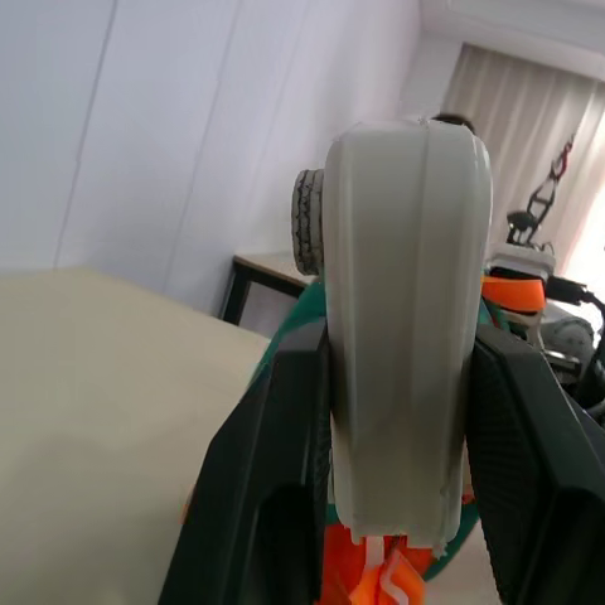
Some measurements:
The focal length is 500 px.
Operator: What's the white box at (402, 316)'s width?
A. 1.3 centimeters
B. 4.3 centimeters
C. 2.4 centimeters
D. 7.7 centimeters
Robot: C.
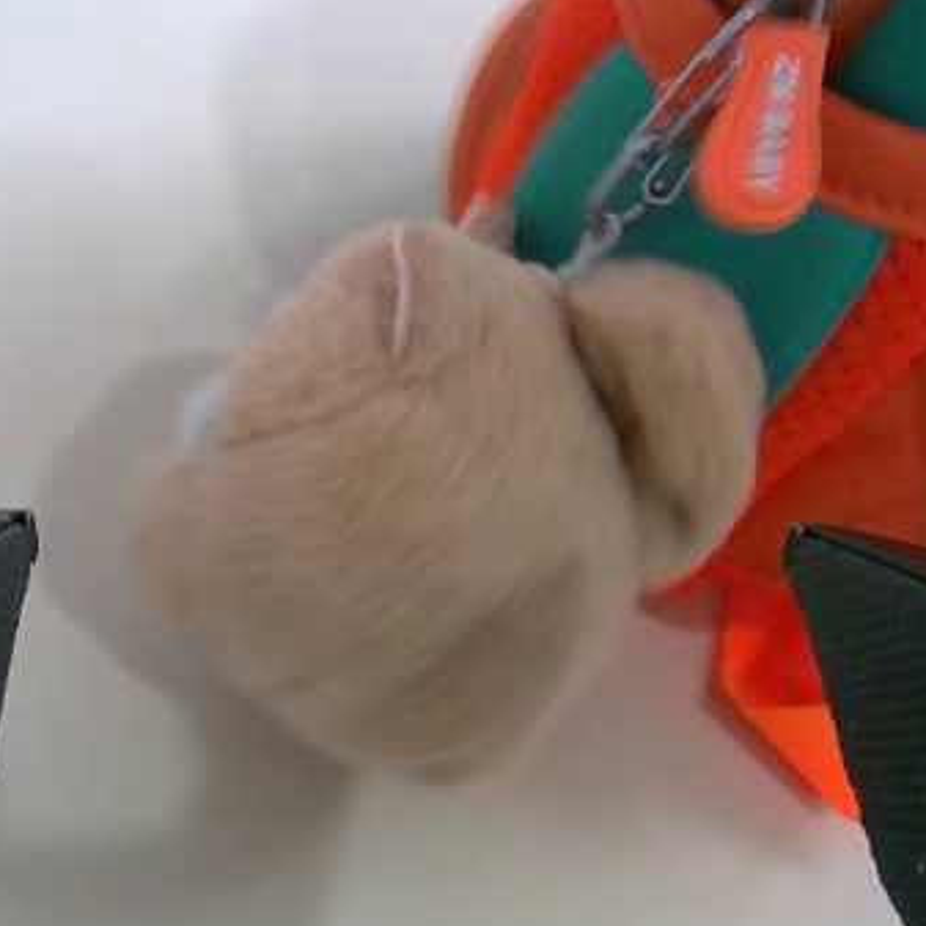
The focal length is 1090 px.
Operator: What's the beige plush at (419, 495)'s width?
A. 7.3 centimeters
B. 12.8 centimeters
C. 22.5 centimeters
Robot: A.
